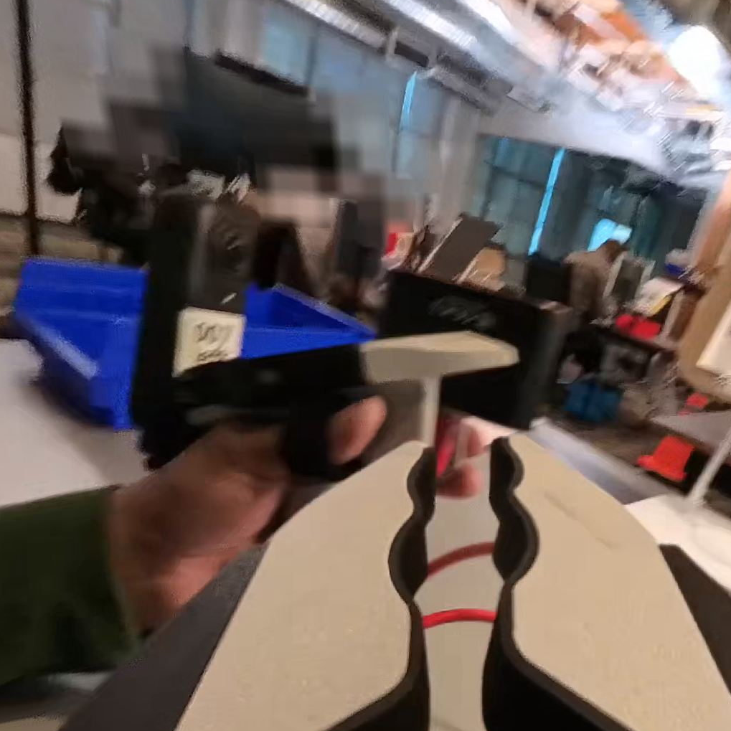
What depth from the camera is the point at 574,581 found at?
0.256ft

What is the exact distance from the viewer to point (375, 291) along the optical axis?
8.677 ft

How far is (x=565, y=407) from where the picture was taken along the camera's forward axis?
4299mm

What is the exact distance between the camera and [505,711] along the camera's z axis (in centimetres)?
6.7

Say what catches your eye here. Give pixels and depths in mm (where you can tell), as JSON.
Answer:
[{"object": "switch", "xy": [508, 321], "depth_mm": 228}, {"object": "blue bin", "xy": [86, 333]}, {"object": "red cord", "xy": [455, 557]}]

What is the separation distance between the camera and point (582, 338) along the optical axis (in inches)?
168.02

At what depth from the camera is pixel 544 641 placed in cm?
6.8
